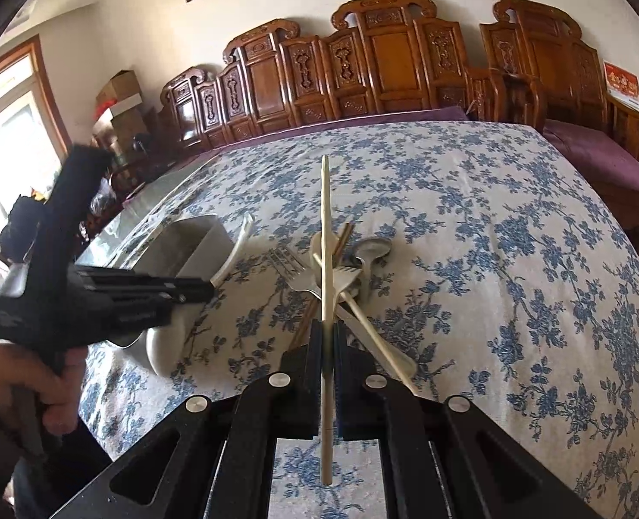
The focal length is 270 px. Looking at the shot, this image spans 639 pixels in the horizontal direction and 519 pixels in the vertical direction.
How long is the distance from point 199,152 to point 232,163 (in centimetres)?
125.0

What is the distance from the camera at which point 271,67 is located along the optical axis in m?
1.176

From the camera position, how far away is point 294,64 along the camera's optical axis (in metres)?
1.133

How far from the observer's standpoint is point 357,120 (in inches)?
43.98

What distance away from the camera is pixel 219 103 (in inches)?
55.37

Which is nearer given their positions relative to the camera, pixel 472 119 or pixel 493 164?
pixel 493 164

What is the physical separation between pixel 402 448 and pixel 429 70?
135.1 centimetres

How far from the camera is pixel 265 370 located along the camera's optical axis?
20.6cm

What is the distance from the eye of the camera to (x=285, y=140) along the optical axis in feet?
2.330

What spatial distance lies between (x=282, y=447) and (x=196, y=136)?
6.422ft

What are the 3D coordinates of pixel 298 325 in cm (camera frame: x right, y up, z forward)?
(-1.9, -5.9, 23.3)

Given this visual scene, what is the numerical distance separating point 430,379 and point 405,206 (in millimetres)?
223

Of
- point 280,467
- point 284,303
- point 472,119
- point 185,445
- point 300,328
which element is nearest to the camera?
point 185,445

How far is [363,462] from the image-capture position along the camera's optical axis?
0.133 m

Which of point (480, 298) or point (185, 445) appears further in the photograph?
point (480, 298)

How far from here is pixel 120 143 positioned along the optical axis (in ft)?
4.780

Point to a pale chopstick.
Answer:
(325,231)

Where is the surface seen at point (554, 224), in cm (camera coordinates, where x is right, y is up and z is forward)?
(28.0, 4.3, 22.3)
